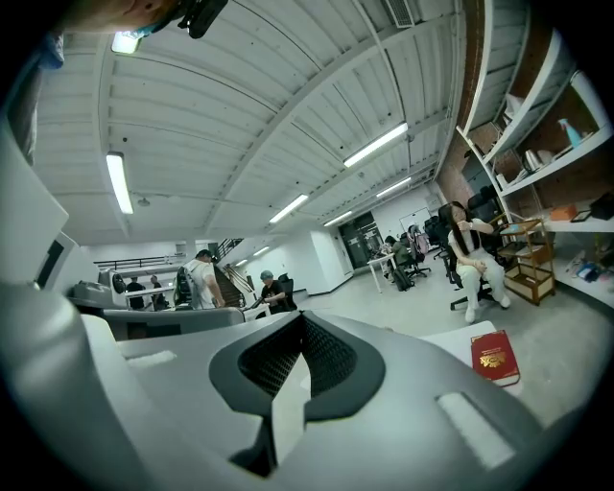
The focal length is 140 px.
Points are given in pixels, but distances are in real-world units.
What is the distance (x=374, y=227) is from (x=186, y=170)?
5.532 m

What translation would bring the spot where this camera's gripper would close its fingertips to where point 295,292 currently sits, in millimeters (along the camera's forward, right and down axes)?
(5589, -368, 2016)

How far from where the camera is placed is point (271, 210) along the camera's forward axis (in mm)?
3887

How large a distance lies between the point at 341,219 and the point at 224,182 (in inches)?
165.62

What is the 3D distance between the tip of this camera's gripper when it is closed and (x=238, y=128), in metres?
2.141

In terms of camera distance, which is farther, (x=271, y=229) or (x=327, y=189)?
(x=271, y=229)

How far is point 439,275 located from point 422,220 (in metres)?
2.913

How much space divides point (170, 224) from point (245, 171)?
96.08 inches

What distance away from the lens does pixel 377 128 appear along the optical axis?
2.015 m

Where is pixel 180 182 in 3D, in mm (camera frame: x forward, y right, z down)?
(1808, -1972, -938)

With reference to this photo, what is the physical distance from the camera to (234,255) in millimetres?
5927

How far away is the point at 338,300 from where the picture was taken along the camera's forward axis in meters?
3.633

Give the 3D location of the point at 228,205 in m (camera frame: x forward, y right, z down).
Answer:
(2.941, -1.672, -0.790)

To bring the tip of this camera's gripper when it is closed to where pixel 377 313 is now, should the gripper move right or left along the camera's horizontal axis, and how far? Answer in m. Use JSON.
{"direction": "right", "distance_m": 1.165}

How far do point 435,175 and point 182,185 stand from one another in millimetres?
6916

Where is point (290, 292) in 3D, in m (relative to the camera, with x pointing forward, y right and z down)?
(2.628, -0.280, 0.937)

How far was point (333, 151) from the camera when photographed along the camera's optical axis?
240.1 centimetres

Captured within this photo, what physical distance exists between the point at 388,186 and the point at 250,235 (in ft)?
15.308

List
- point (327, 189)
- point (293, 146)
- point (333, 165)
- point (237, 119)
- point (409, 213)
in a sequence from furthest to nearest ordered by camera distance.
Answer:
point (409, 213) → point (327, 189) → point (333, 165) → point (293, 146) → point (237, 119)

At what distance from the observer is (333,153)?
244.1cm

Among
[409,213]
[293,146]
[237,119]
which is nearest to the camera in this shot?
[237,119]

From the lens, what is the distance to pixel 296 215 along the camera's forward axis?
15.456ft

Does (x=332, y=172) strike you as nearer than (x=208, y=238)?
Yes

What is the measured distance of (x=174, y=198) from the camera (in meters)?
1.742

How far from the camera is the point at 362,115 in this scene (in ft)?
5.598

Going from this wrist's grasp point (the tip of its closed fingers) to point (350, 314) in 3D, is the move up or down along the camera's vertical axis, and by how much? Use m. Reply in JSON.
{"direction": "down", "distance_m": 1.275}

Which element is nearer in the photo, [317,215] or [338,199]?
[338,199]
